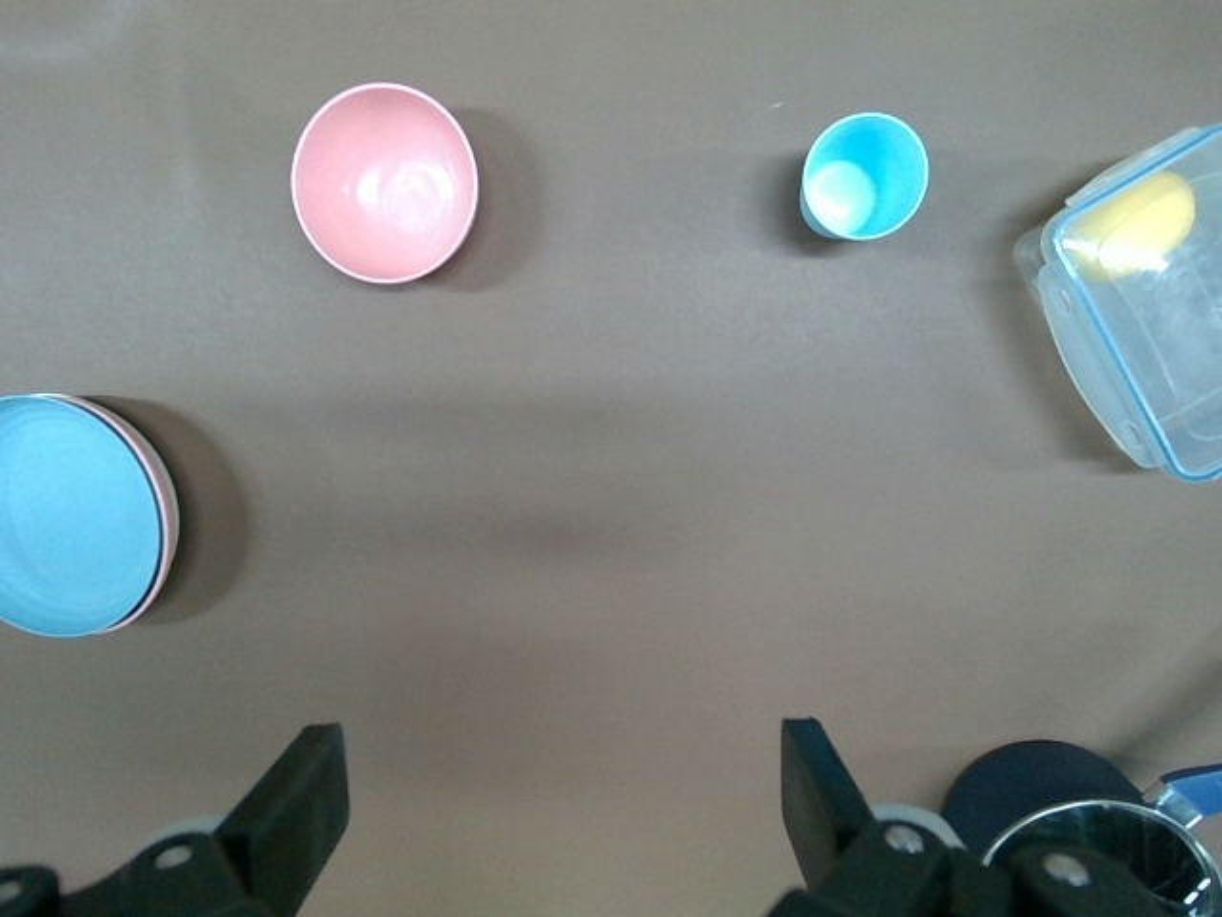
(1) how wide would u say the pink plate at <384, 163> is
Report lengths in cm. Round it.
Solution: 13 centimetres
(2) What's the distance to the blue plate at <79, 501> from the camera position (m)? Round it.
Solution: 0.62 metres
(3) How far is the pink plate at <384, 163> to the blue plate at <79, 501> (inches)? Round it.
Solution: 15 inches
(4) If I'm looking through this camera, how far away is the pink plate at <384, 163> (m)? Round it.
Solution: 0.55 metres
